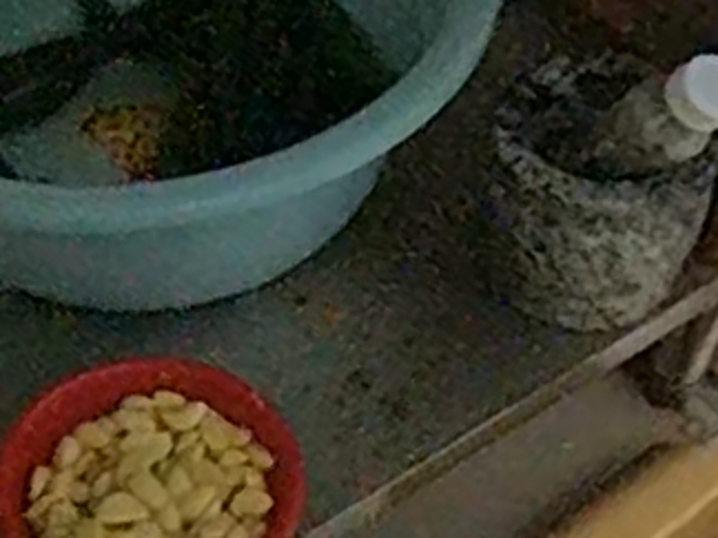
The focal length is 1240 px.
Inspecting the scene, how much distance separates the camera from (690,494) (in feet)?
2.88

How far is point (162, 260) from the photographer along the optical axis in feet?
2.47

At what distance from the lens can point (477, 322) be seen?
2.804 feet

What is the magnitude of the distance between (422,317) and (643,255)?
150 mm

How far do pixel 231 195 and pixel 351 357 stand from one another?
167 millimetres

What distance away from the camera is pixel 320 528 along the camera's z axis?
0.79 metres

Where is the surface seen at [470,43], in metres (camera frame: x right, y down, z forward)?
(0.065, -0.135, 0.775)

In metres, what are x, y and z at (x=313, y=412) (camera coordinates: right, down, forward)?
(-0.031, 0.096, 0.817)

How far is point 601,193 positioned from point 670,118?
5.9 centimetres

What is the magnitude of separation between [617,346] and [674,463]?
0.381ft

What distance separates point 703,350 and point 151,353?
1.473ft

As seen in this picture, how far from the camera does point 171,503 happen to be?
2.320ft

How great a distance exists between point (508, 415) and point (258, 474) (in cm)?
18.9

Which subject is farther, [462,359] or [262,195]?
[462,359]

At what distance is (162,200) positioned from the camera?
2.426ft

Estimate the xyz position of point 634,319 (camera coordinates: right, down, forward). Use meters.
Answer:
(0.184, 0.036, 0.873)

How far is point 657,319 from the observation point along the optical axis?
2.933 feet

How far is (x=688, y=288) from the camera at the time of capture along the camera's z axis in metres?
0.88

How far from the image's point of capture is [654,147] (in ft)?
2.55

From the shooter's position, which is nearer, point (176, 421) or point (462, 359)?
point (176, 421)
